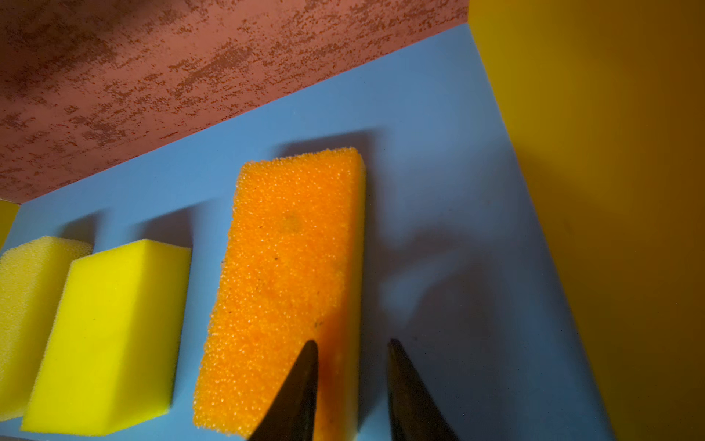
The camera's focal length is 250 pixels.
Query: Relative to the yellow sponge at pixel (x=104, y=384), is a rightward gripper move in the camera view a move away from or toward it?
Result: away from
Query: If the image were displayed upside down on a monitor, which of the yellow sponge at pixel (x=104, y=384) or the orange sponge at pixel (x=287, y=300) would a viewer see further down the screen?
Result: the orange sponge
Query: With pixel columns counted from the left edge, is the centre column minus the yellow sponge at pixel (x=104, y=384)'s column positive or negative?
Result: positive
